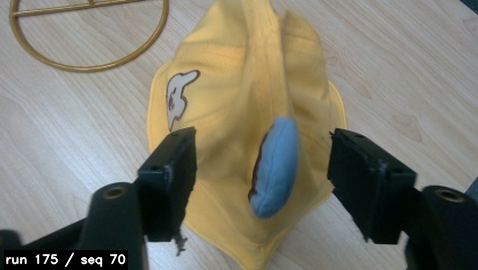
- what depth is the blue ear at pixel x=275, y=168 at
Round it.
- 0.10 m
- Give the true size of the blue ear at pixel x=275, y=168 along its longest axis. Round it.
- 0.04 m
